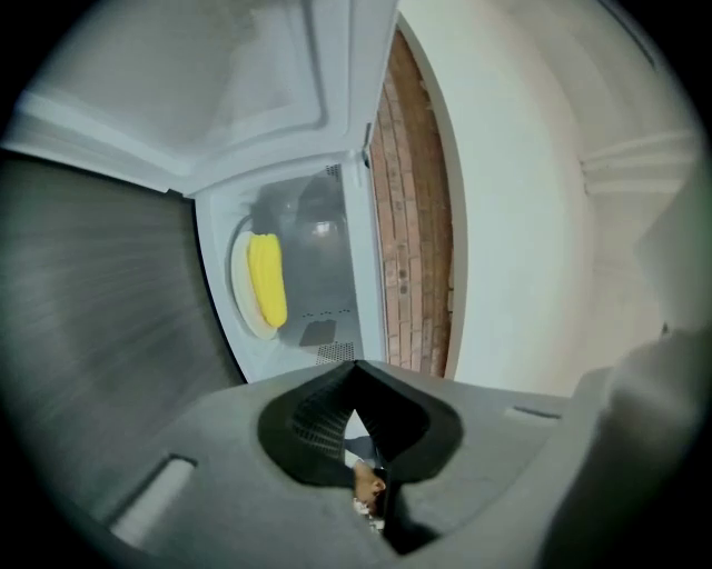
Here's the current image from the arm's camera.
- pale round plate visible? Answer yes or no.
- Yes.
